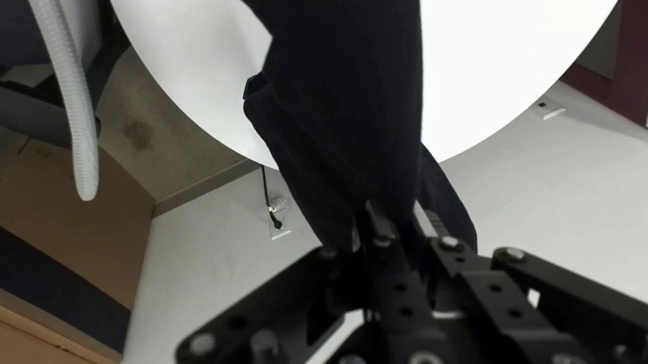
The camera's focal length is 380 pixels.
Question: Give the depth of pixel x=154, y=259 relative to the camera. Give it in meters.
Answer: 1.462 m

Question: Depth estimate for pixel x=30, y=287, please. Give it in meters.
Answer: 0.929 m

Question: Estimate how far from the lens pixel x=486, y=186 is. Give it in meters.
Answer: 1.083 m

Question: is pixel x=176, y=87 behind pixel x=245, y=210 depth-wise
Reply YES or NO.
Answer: NO

